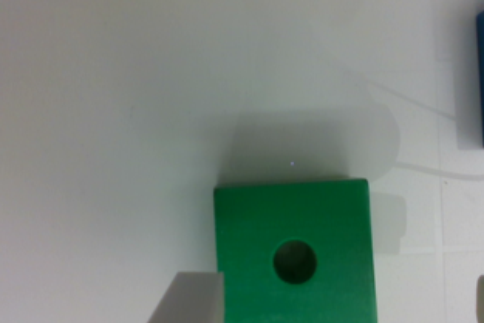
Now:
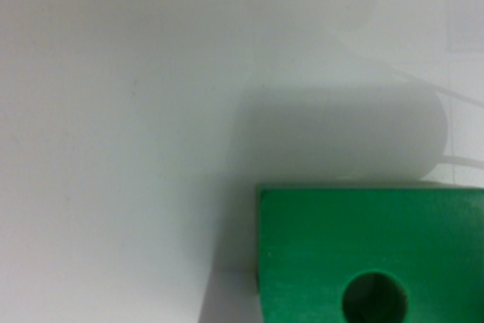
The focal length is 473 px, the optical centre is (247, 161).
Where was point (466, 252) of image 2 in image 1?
[355, 223]
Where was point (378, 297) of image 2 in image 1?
[303, 259]
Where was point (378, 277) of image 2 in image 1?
[302, 245]
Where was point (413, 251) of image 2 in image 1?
[320, 224]
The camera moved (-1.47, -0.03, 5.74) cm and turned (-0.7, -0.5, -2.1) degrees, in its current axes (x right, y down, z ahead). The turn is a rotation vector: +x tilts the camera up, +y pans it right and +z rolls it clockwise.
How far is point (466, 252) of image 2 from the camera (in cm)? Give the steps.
In image 1: (355, 223)
Lens distortion: small
Corrected for the turn = (355, 223) rotated by (0.7, 0.5, 2.1) degrees = (357, 221)
Parallax in x = 357 − 466 = -109 px
Pixels from centre = 357 − 247 = 110 px
Depth = (focal length × move right − pixels from centre × move ahead) / parallax = (473 × (-1.47) − 110 × 5.74) / (-109) = (-695.31 − 631.4) / (-109) = -1326.71 / (-109) = 12.2 cm
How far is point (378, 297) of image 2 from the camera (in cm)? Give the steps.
In image 1: (303, 259)
Lens distortion: small
Corrected for the turn = (303, 259) rotated by (0.7, 0.5, 2.1) degrees = (304, 255)
Parallax in x = 304 − 378 = -74 px
Pixels from centre = 304 − 247 = 57 px
Depth = (focal length × move right − pixels from centre × move ahead) / parallax = (473 × (-1.47) − 57 × 5.74) / (-74) = (-695.31 − 327.18) / (-74) = -1022.49 / (-74) = 13.8 cm
